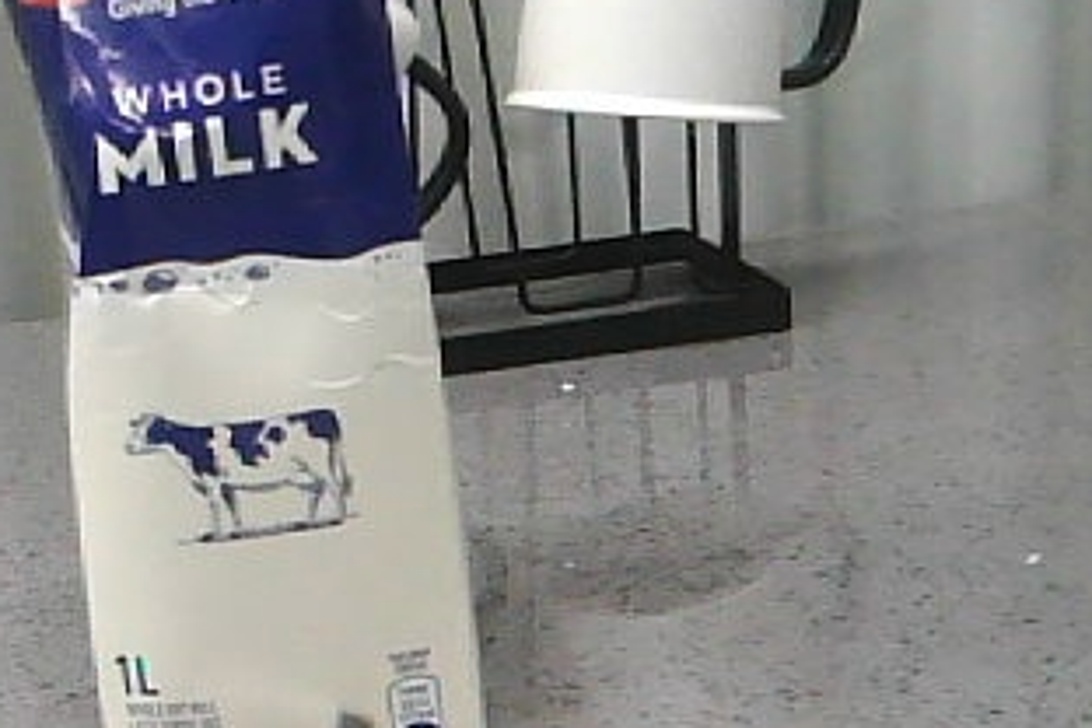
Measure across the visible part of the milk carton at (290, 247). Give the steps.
Actual size: about 6.0 cm
Edges: (75, 273), (423, 232)
Apparent size = sqrt((423 - 75)^2 + (273 - 232)^2) = 350 px
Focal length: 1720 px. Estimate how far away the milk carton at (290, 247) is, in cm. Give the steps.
Depth = focal length * actual size / apparent size = 1720 * 6.0 / 350 = 29.5 cm
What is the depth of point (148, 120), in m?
0.283
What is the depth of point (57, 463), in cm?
56.9
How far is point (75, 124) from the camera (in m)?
0.283
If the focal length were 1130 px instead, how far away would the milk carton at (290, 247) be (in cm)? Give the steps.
Depth = focal length * actual size / apparent size = 1130 * 6.0 / 350 = 19.4 cm
